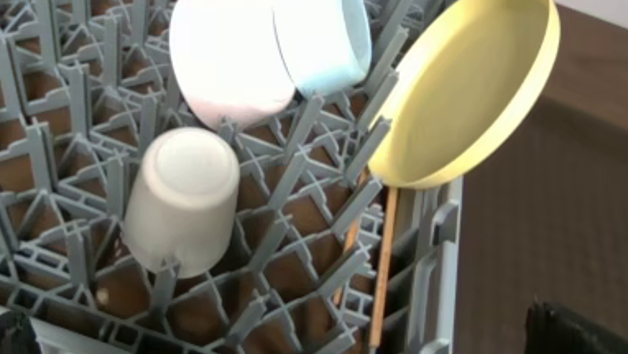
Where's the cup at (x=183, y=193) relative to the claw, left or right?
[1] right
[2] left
2
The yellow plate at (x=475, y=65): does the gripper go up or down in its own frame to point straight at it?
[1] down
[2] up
1
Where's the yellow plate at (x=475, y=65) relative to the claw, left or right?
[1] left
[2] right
2
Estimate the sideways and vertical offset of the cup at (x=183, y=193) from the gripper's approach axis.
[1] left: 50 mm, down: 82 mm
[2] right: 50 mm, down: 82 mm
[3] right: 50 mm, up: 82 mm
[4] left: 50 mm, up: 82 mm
1
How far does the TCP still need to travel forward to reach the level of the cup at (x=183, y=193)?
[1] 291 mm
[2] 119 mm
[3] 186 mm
3
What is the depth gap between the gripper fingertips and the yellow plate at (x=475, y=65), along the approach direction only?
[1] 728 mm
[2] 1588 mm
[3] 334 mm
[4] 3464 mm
3
